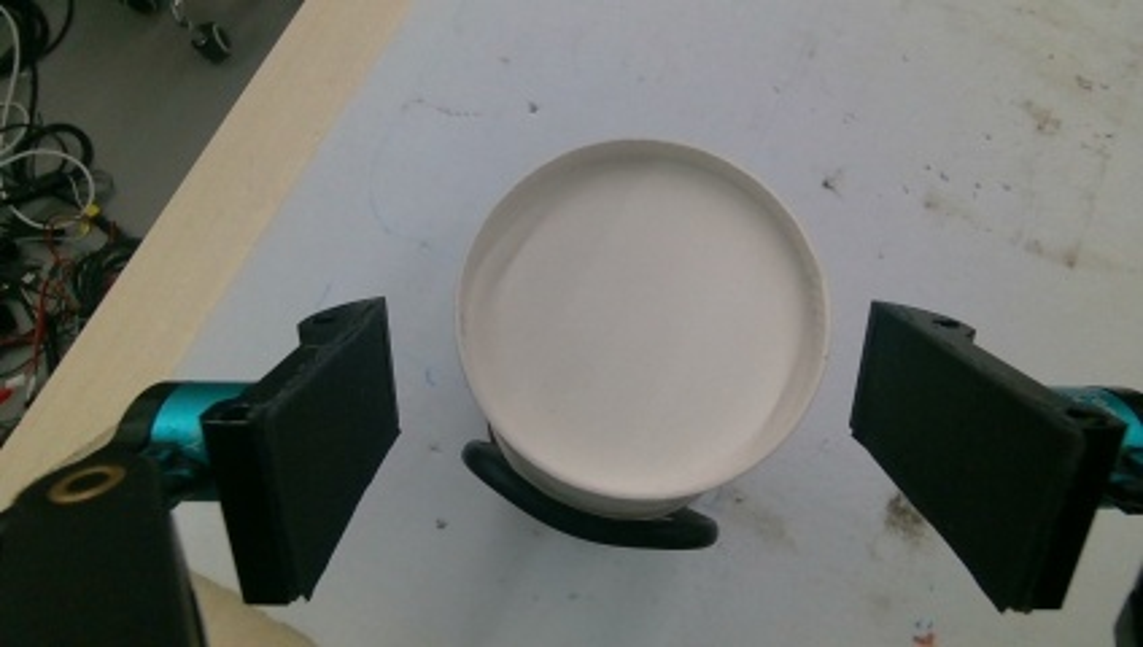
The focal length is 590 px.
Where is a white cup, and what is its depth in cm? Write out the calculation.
Location: (642, 354)
Edges: (559, 157), (722, 483)
Size in pixels = √((722 − 559)² + (483 − 157)²) = 364 px
Actual size ≈ 5.3 cm
Distance from the camera = focal length × actual size / size in pixels = 590 × 5.3 / 364 = 8.6 cm
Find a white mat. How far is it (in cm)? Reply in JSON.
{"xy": [942, 119], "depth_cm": 29.6}
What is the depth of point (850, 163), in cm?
29.3
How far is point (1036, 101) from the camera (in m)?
0.296
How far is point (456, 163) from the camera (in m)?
0.302
